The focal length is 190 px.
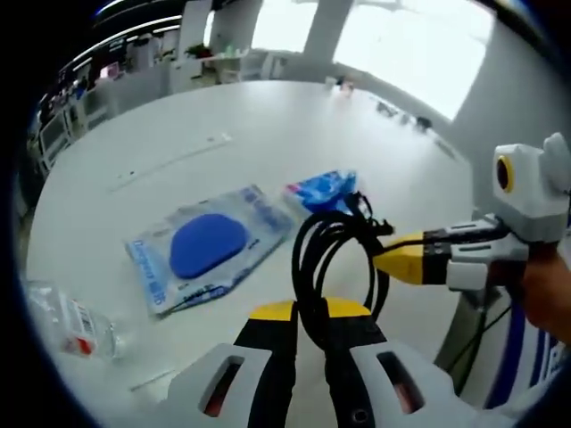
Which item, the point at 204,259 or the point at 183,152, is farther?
the point at 183,152

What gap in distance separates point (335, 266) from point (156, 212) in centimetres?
28.6

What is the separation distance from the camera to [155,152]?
313mm

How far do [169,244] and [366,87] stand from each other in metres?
2.55

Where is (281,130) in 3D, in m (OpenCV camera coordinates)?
(-0.060, -0.235, 0.459)

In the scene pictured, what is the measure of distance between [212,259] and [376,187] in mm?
350

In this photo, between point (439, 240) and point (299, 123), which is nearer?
point (439, 240)

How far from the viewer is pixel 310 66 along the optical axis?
7.128 ft

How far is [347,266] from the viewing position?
25.8 centimetres

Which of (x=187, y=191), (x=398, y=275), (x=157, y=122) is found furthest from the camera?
(x=157, y=122)

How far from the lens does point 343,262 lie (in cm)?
26.0

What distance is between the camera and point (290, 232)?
0.887ft

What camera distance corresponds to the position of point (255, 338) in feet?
0.22

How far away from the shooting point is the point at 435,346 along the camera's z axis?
0.639ft

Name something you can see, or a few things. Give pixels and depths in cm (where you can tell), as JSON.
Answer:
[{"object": "clear plastic bottle", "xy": [67, 325]}, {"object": "long thin strip", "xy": [169, 160], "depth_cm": 30.5}, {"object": "coiled black cable", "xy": [303, 267]}, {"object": "white table", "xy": [268, 116], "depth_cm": 50.6}, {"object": "blue wrapped packet", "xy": [323, 189], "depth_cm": 32.9}]

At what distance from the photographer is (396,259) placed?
0.428 feet

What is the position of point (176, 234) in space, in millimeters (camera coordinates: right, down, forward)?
(-168, 20, 207)

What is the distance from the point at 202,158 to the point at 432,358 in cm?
54.5
